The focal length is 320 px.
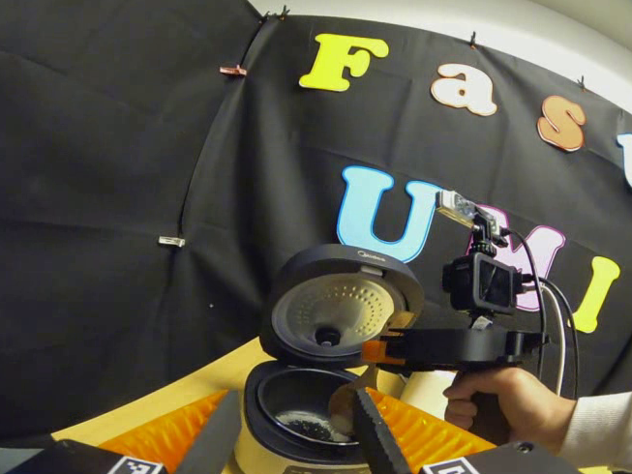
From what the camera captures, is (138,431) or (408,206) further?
(408,206)

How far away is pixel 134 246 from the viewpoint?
2.812 ft

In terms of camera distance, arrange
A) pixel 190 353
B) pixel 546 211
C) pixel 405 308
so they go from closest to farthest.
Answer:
pixel 405 308
pixel 546 211
pixel 190 353

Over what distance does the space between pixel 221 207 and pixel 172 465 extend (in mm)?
1063

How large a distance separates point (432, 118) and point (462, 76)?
255 mm

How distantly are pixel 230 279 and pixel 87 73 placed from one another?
894 mm

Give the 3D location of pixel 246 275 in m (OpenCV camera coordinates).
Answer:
(-0.243, 0.150, 1.066)

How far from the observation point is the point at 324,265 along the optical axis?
398mm

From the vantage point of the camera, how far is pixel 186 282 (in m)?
1.04

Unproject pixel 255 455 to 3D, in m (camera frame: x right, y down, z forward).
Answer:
(-0.073, 0.300, 0.288)

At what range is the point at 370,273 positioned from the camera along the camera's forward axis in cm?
40.3

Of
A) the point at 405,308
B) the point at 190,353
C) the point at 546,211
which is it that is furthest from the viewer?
the point at 190,353

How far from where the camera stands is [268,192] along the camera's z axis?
104.3 centimetres

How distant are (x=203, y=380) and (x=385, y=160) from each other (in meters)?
0.89

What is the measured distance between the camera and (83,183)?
646 millimetres

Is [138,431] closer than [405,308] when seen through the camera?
Yes

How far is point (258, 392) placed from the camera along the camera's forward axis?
1.235 ft

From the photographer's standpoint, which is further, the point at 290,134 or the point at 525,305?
the point at 290,134

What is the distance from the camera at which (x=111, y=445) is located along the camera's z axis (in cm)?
6.7

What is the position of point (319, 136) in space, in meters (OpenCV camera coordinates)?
(0.014, -0.392, 1.032)

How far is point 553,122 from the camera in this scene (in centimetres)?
81.0

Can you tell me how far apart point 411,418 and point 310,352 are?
0.40 metres

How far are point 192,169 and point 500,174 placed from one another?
1045 mm
